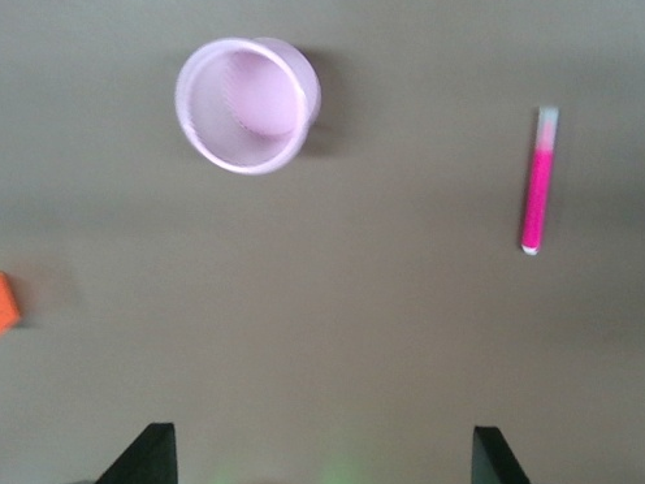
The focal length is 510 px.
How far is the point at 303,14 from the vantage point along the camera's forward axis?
0.417 m

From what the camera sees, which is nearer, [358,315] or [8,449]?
[358,315]

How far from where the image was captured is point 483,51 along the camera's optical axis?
0.410 m

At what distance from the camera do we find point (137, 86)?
0.457 metres

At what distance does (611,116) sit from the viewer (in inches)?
16.40

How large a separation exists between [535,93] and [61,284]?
50.4 cm

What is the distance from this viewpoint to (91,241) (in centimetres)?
52.5

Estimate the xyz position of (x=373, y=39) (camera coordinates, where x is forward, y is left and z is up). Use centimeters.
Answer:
(41.8, -4.3, 16.5)

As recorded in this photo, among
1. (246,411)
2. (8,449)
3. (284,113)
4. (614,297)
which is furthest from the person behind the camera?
(8,449)

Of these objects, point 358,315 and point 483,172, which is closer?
point 483,172

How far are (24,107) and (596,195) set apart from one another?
525 mm

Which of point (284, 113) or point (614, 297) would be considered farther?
point (614, 297)

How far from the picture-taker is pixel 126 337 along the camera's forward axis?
0.569m

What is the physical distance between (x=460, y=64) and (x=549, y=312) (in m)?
0.261

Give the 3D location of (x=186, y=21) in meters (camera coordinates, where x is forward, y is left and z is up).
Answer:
(0.431, 0.111, 0.181)

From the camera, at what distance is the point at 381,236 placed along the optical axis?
485 millimetres

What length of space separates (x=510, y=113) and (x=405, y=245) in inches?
5.95

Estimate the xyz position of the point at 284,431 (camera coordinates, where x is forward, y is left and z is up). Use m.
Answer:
(0.599, 0.046, -0.228)

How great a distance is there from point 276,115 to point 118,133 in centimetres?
15.0

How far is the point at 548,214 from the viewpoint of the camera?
0.456m

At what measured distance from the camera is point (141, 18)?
0.435 meters

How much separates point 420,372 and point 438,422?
0.075 meters

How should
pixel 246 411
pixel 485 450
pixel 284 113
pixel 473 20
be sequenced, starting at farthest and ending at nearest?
1. pixel 246 411
2. pixel 284 113
3. pixel 473 20
4. pixel 485 450
